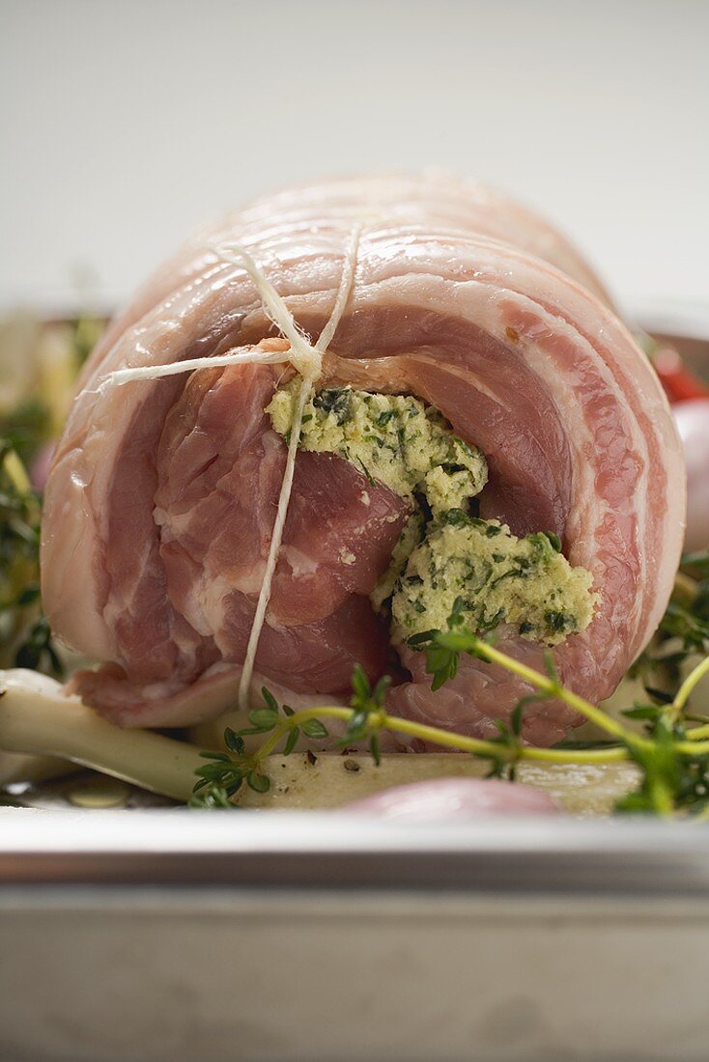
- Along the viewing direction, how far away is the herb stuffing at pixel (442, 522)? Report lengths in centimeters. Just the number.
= 33.2
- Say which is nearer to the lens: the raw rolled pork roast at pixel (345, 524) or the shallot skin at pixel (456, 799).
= shallot skin
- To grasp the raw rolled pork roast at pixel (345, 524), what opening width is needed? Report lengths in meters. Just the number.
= 0.119
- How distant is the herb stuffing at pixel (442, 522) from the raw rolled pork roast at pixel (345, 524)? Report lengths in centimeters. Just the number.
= 1.8
